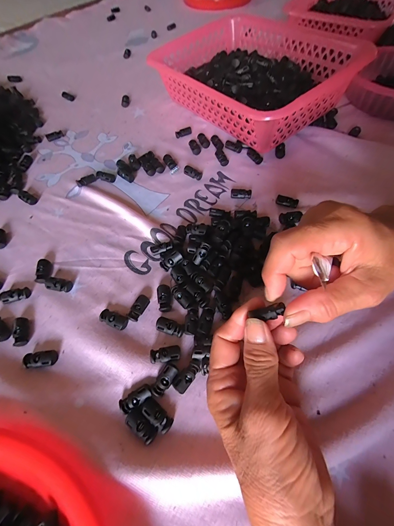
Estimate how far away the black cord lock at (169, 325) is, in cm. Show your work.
Endpoints: (156, 322), (184, 331)
True size ≈ 2.9 cm
Size in the image = √((184 − 156)² + (331 − 322)²) = 29 px
Focal length ≈ 240 px
Depth = focal length × true size / size in the image = 240 × 2.9 / 29 = 24.0 cm
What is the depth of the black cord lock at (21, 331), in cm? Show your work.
Endpoints: (23, 317), (20, 346)
True size ≈ 3.0 cm
Size in the image = √((23 − 20)² + (346 − 317)²) = 29 px
Depth = focal length × true size / size in the image = 240 × 3.0 / 29 = 24.8 cm
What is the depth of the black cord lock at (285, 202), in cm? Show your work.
Endpoints: (275, 199), (298, 204)
True size ≈ 3.0 cm
Size in the image = √((298 − 275)² + (204 − 199)²) = 24 px
Depth = focal length × true size / size in the image = 240 × 3.0 / 24 = 30.0 cm
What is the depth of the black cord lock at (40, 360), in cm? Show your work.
Endpoints: (22, 361), (58, 357)
True size ≈ 3.4 cm
Size in the image = √((58 − 22)² + (361 − 357)²) = 36 px
Depth = focal length × true size / size in the image = 240 × 3.4 / 36 = 22.7 cm
